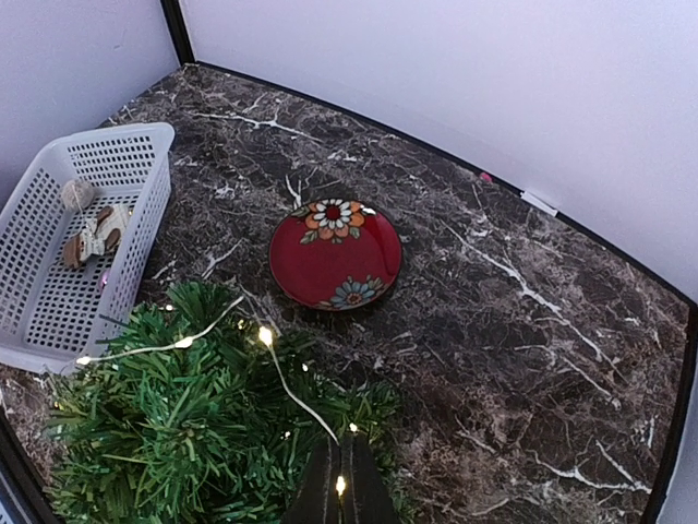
Q: How far into the scene is the spot at [629, 394], counting from the camera? (in m) Round it. Reply in plain English.
A: Roughly 0.35 meters.
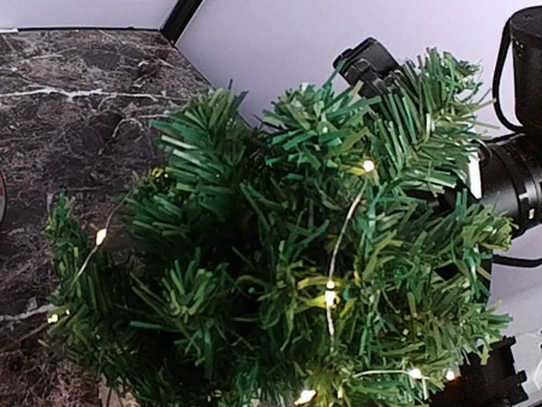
Q: How far into the scene is the spot at [200, 283], counting from the camera? (in m) Round it. Reply in plain English.
A: Roughly 0.14 meters.
